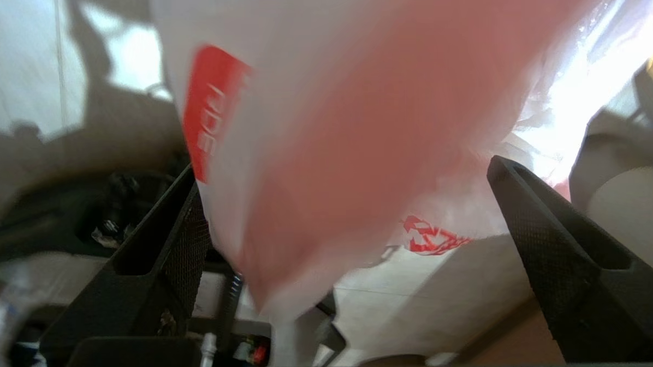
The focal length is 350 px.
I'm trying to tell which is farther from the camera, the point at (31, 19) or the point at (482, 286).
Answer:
the point at (482, 286)
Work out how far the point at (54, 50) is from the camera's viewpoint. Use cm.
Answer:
approximately 43.7 centimetres
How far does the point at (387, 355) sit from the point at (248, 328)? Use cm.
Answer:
approximately 90.8 centimetres
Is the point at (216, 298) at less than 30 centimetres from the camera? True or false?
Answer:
false
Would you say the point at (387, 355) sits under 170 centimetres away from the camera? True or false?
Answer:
true
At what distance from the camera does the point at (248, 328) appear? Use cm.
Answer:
approximately 46.0 centimetres
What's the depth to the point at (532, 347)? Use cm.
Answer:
approximately 104.6 centimetres
